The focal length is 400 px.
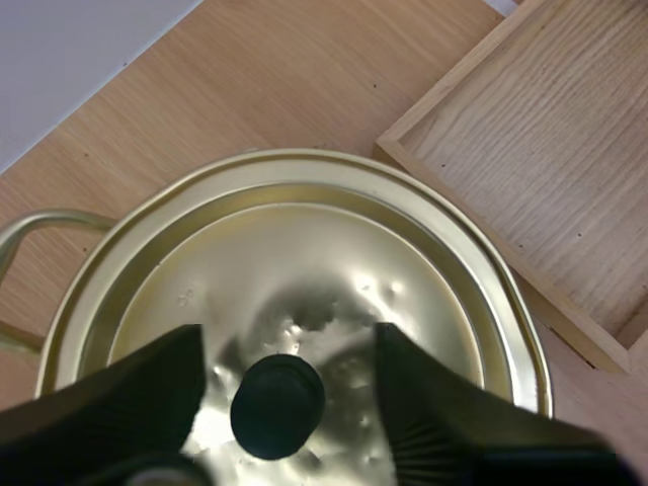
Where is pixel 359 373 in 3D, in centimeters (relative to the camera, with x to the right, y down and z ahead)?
(0.9, 4.3, 13.0)

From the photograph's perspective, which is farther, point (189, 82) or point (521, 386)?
point (189, 82)

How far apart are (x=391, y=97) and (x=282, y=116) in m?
0.064

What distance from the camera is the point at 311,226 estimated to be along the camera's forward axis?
144 mm

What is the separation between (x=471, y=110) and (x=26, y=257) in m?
0.258

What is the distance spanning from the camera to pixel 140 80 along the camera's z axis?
0.233 metres

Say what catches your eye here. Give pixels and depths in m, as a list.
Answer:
- knob (278, 404): 0.104 m

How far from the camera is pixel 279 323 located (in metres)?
0.134

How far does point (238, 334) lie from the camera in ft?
0.439

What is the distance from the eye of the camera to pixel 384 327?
0.364 ft

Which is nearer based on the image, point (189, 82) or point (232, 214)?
point (232, 214)

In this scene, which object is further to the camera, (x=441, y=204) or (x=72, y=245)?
(x=72, y=245)

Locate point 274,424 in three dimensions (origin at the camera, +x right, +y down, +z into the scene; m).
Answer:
(-0.015, 0.048, 0.103)

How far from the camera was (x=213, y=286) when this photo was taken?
0.140 meters

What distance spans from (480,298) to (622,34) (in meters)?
0.200

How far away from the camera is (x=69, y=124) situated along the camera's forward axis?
0.229 meters

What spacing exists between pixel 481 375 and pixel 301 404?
6.6 centimetres

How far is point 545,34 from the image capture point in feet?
0.732
